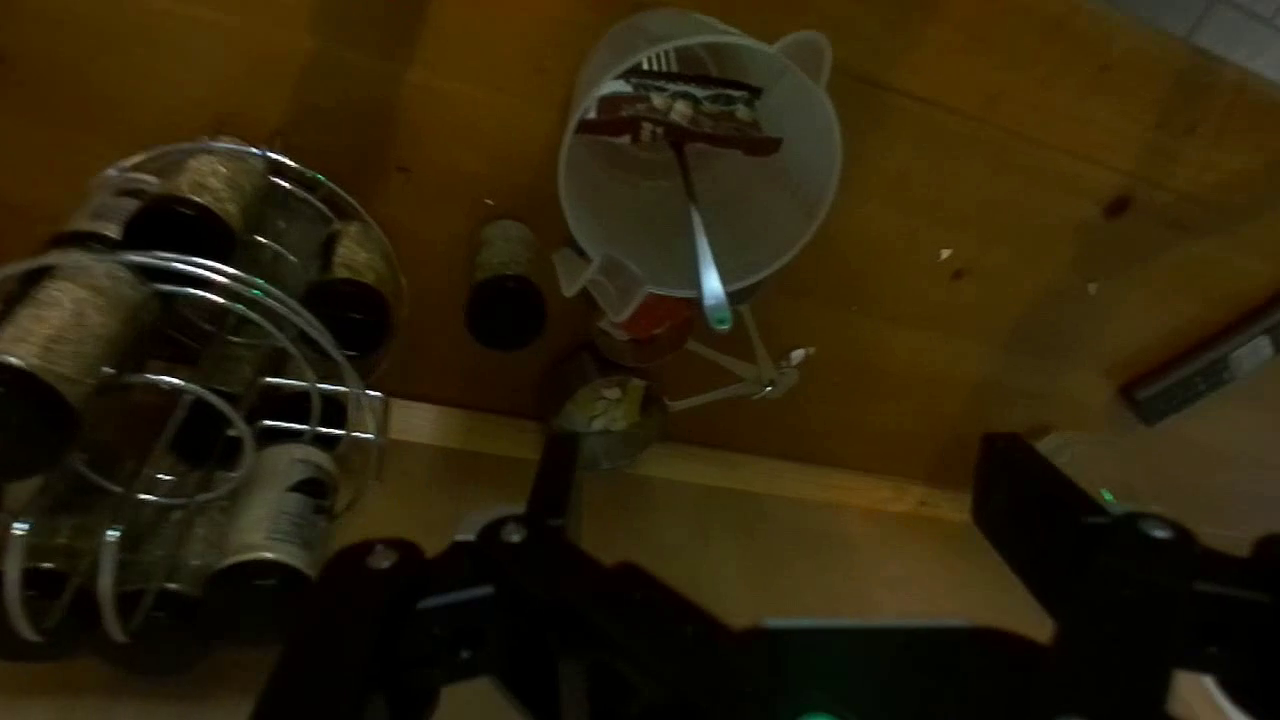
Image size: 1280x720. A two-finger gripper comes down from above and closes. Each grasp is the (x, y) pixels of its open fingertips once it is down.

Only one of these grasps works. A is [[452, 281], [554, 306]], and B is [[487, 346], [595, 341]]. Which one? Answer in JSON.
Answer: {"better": "A", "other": "slips"}

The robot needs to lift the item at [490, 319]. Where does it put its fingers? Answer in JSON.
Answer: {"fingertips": [[447, 290], [563, 290]]}

